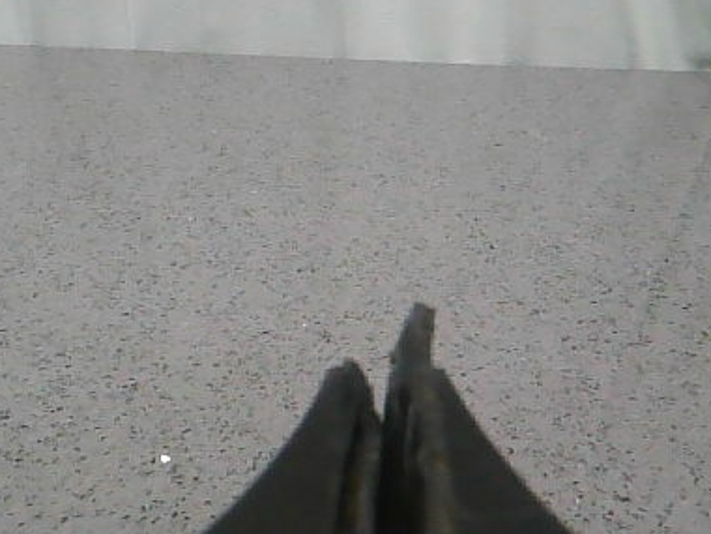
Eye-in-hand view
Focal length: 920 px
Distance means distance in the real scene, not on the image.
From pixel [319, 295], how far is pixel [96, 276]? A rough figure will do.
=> 11 centimeters.
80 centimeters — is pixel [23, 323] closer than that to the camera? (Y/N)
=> Y.
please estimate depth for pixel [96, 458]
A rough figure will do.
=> 36 centimeters.
